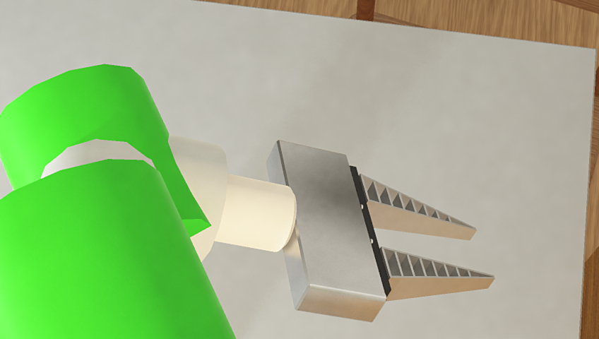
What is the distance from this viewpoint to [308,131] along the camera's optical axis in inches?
48.03

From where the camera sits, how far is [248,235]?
72.8 centimetres

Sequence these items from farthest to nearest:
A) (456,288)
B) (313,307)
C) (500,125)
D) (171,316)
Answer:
1. (500,125)
2. (456,288)
3. (313,307)
4. (171,316)

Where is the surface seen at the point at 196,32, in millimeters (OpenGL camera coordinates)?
(-116, 154, -1263)

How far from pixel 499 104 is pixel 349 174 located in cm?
46.9

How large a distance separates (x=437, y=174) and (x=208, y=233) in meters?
0.543

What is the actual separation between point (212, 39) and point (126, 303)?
0.807 metres

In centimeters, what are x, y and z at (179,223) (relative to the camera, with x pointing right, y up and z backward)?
(-5.7, -2.6, -53.5)

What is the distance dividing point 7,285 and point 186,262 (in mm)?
79

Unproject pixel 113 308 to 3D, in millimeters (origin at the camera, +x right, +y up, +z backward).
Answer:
(-79, -59, -477)

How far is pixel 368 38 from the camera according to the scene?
1.258 m

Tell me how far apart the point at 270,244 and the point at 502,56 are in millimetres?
593

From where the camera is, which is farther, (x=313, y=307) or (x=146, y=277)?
(x=313, y=307)

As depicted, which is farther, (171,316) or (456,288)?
(456,288)

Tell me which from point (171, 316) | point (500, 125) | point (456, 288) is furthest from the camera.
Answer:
point (500, 125)

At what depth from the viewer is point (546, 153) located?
1207 mm

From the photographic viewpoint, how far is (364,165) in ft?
3.954

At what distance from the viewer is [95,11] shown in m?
1.274

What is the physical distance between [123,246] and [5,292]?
5.5cm

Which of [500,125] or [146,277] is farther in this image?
[500,125]

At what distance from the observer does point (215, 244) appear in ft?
3.861

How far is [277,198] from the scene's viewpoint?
73.2 cm

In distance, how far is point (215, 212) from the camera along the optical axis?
69.6 centimetres
